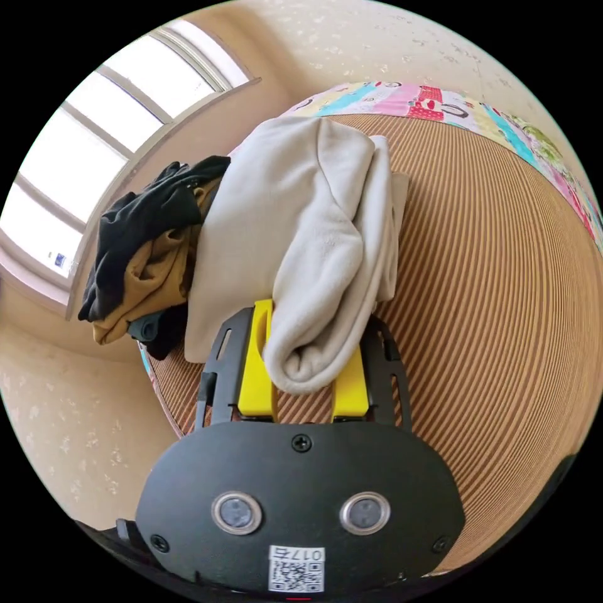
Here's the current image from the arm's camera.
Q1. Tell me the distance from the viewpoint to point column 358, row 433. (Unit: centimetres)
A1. roughly 4.6cm

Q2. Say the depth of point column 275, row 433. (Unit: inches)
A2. roughly 1.8in

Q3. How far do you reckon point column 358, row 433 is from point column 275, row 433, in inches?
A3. roughly 1.0in

